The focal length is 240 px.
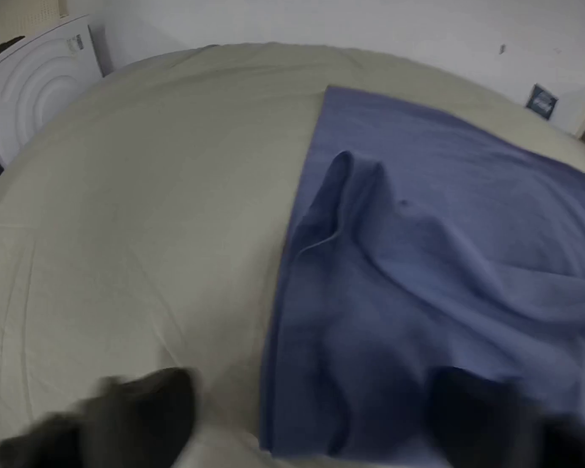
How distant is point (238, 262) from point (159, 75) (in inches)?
23.06

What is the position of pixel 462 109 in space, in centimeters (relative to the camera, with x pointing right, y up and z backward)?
(23.6, 18.7, -25.8)

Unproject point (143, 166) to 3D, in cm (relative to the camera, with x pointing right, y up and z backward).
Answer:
(-14.6, 6.9, -20.3)

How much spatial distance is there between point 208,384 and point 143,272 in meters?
0.082

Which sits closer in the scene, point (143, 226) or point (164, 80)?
point (143, 226)

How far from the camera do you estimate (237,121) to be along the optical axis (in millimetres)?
231

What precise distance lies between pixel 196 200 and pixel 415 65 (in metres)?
0.539

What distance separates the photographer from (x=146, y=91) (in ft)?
1.227

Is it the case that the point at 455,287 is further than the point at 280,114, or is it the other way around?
the point at 280,114

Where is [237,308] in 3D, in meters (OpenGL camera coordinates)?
(-0.029, -0.039, -0.121)

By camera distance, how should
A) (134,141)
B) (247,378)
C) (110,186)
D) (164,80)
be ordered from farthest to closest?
1. (164,80)
2. (134,141)
3. (110,186)
4. (247,378)

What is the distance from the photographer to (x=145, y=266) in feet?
0.456

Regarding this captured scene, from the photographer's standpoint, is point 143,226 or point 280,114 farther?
point 280,114

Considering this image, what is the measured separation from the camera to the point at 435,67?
1.369ft

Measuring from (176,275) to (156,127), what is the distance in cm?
22.0

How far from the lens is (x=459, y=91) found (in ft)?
1.012

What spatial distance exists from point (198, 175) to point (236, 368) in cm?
14.6

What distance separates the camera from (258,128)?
217mm

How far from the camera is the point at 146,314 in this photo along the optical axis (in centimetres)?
12.0

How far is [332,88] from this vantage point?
0.897 ft

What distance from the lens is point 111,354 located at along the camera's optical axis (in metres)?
0.106

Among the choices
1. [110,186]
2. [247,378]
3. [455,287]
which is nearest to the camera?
[247,378]
